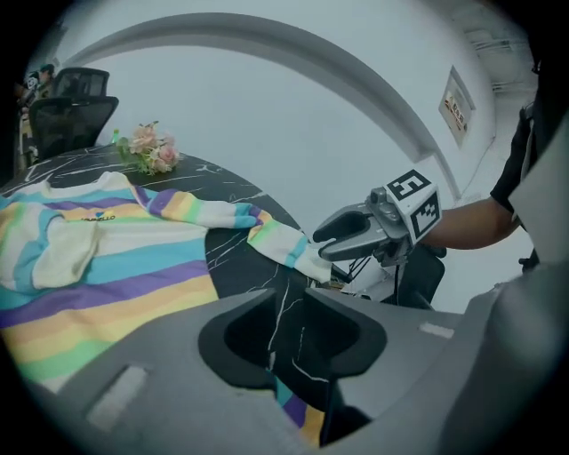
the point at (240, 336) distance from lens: 0.063 m
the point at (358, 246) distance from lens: 0.172 m
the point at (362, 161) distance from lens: 0.723 m
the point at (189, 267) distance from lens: 0.128 m
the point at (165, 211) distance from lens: 0.152 m
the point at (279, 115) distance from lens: 0.605 m
